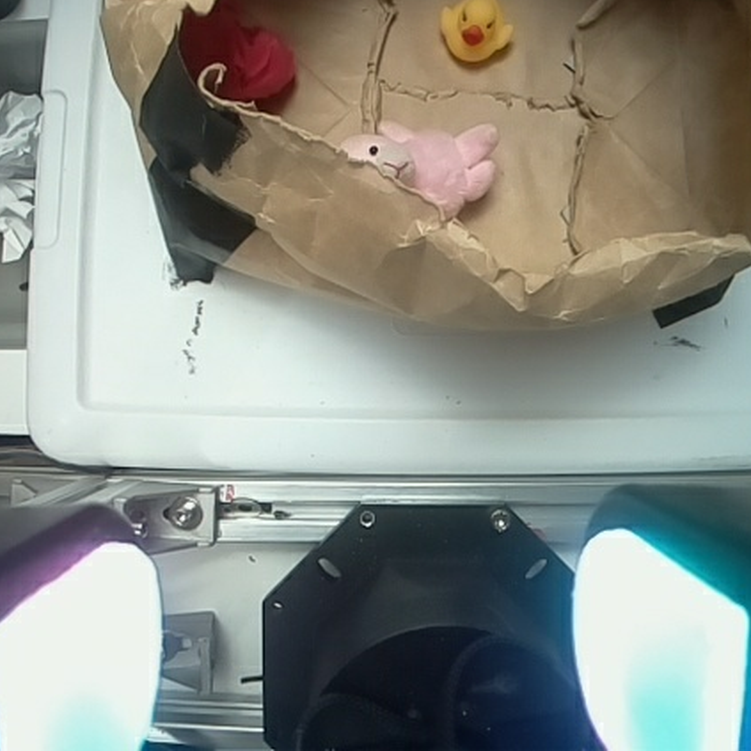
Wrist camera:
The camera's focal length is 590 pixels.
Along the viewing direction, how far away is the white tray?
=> I'd estimate 0.285 m.
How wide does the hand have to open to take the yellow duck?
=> About 0.029 m, judging by the image.
